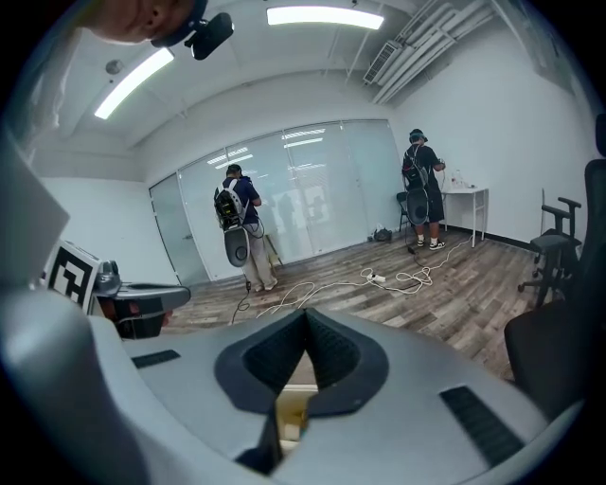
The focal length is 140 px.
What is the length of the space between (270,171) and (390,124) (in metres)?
2.67

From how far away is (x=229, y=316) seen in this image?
1417 mm

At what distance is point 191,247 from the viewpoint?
96.98 inches

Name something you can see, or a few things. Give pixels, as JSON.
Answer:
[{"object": "bin", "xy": [292, 408]}]

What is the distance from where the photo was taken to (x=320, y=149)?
230.1 cm

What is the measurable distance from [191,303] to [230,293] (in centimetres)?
73.3

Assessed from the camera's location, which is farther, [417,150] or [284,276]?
[284,276]

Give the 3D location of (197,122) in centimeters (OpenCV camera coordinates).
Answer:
(-207.9, -222.6, 191.2)

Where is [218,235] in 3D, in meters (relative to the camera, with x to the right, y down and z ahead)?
(-1.634, -0.032, 2.457)

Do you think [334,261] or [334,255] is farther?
[334,255]

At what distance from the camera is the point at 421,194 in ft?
4.79

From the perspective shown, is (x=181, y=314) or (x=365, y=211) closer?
(x=181, y=314)

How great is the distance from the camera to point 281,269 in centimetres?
245.8

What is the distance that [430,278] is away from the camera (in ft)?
3.67

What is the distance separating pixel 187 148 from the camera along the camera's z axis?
202.2cm

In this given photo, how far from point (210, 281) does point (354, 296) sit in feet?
9.11

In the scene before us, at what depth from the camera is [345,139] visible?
2279 millimetres

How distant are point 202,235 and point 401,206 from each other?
4.04m
